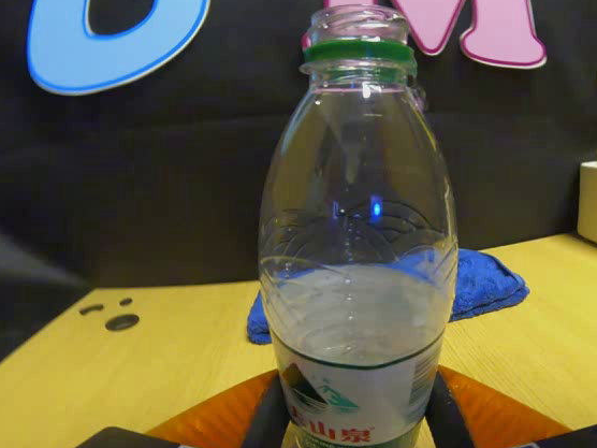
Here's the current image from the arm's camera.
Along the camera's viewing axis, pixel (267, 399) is 4.5 inches out.
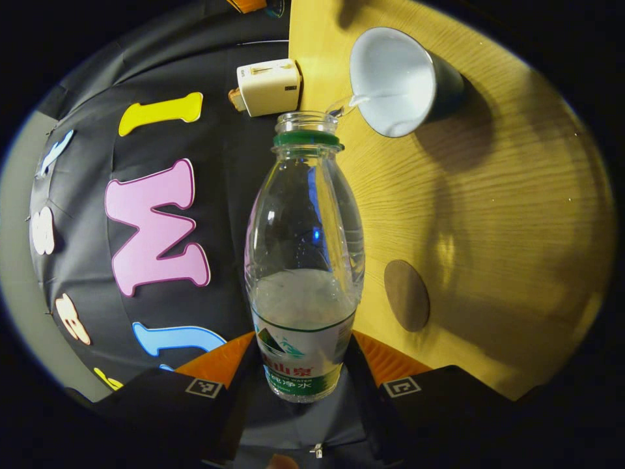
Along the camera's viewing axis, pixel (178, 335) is 16.1 inches out.
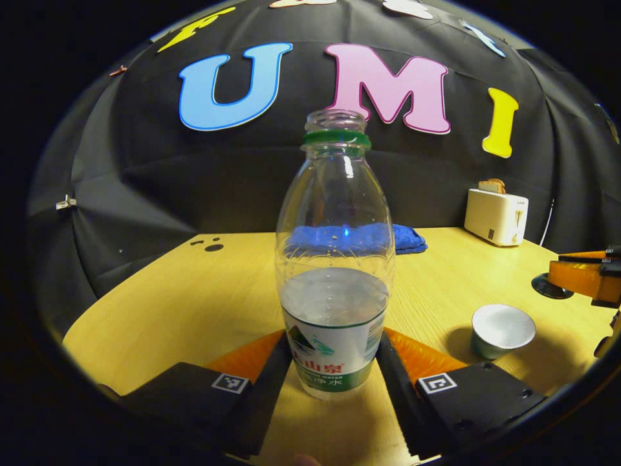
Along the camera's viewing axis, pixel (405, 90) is 14.5 inches out.
